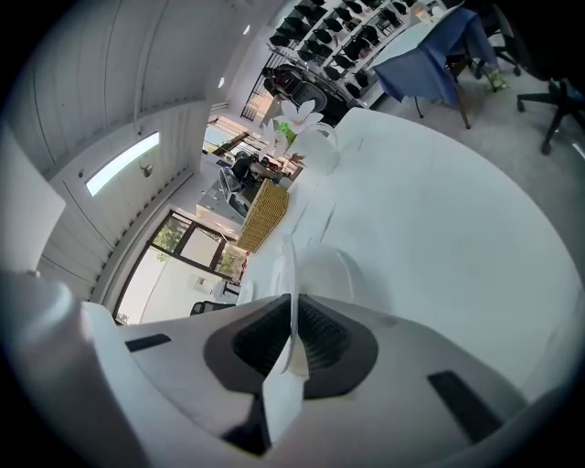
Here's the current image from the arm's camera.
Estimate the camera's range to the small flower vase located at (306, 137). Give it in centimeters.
The depth is 20.6 cm.
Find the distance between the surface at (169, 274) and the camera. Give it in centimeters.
The depth is 211.5 cm.
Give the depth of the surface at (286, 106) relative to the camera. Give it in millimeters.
The camera is 171 mm from the surface at (286, 106).
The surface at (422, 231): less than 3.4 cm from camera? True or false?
false
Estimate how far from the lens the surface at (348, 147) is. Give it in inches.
9.4 in.
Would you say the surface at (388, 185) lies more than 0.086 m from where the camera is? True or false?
true
